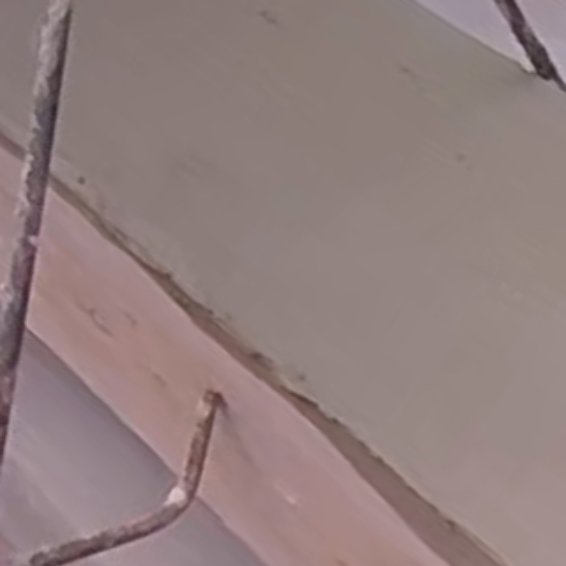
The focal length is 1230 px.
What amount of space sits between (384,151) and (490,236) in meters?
0.044

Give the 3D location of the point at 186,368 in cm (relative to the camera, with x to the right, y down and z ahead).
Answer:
(-2.6, 2.3, 33.5)

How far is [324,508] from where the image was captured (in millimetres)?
309

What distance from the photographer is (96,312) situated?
14.09 inches

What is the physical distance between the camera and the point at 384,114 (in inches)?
14.27

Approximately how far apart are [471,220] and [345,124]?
0.179 feet

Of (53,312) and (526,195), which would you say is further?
(53,312)

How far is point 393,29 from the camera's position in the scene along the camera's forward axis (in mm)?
384

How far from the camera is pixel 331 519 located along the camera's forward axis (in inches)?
12.11

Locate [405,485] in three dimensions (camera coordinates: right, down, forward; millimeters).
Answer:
(27, 44, 266)

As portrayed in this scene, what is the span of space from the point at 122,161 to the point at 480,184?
0.325 feet

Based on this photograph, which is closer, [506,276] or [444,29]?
[506,276]

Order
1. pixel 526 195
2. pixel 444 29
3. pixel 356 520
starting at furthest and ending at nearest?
pixel 444 29
pixel 526 195
pixel 356 520

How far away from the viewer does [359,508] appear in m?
0.293

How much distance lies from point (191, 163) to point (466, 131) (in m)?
0.081

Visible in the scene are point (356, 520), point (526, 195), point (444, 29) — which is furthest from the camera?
point (444, 29)

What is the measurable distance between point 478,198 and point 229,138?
0.237 ft

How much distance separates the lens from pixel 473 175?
34.2cm

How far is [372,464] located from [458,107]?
13.3cm

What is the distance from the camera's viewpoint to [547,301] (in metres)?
0.316

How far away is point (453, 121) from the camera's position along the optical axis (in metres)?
0.360

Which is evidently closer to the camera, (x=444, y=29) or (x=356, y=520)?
(x=356, y=520)

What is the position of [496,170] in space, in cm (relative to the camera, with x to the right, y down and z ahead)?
(6.0, -3.2, 34.5)
